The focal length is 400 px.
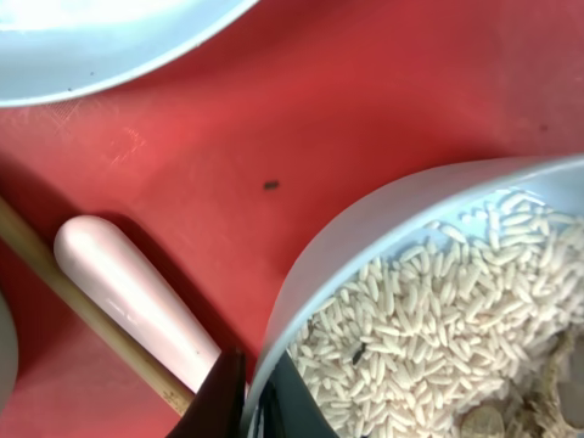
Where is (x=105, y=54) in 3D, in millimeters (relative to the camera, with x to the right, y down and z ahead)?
(-42, -37, 84)

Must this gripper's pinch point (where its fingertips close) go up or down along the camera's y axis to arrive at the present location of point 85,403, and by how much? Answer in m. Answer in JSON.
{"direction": "down", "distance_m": 0.030}

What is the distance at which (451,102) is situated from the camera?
0.314 feet

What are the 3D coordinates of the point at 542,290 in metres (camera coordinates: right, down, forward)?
(0.065, 0.019, 0.110)

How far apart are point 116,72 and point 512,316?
115mm

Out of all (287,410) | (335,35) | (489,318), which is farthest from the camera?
(489,318)

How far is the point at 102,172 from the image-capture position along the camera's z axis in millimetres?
101

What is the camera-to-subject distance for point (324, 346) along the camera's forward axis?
111mm

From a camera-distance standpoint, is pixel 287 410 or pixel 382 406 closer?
pixel 287 410

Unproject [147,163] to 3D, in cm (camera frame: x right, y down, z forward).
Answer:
(-3.8, -1.4, 10.0)

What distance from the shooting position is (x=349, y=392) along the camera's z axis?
0.114 metres

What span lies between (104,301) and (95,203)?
2.7 cm

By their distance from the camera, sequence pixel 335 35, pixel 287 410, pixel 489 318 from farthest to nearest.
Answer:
pixel 489 318 → pixel 335 35 → pixel 287 410

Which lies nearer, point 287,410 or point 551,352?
point 287,410

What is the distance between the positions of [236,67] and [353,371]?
0.087m

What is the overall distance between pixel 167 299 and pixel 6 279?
0.052m

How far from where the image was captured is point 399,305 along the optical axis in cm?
11.0

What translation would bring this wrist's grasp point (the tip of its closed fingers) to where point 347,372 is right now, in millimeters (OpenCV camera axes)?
(25, 9, 19)

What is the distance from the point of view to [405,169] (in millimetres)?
102

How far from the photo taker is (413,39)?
0.297ft

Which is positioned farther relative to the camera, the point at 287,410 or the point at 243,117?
the point at 243,117

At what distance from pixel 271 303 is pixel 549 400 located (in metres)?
0.079

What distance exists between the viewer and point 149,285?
10.5cm

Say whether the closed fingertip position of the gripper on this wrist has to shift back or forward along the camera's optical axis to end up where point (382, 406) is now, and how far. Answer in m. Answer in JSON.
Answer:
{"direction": "forward", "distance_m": 0.020}

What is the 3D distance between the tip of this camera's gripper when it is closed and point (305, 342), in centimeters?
2.1

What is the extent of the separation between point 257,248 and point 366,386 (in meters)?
0.050

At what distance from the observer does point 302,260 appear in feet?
0.338
